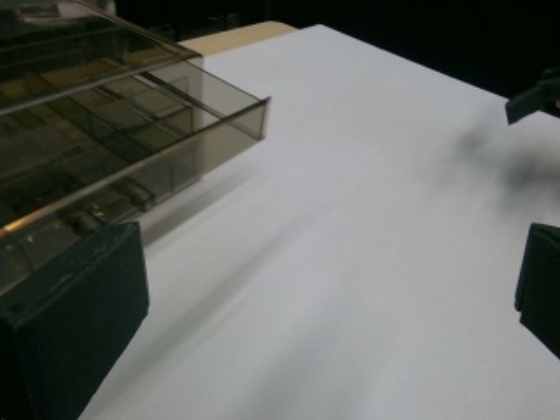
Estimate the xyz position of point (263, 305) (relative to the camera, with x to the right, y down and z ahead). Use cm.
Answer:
(-1.0, 6.1, 24.4)

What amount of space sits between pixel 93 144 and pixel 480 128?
433 mm

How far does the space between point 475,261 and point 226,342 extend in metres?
0.204

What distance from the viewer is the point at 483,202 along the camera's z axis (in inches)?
13.96

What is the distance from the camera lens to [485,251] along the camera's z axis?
1.005 ft

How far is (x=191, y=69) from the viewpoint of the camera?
0.248m

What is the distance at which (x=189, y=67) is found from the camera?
0.247m

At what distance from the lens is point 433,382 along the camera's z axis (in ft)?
0.722

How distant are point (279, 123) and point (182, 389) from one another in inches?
11.02

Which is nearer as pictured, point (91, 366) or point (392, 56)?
point (91, 366)

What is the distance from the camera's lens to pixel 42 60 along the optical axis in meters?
0.290

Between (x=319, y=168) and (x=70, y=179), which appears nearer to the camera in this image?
(x=70, y=179)

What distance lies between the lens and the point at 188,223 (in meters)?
0.285

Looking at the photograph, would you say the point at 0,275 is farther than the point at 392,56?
No

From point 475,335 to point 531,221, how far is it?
0.160 meters

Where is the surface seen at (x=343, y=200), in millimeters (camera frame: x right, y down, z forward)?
(56, -8, 328)

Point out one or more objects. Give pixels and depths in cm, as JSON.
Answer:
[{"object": "box", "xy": [76, 132], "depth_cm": 21.2}]

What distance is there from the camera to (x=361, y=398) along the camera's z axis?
20.9cm
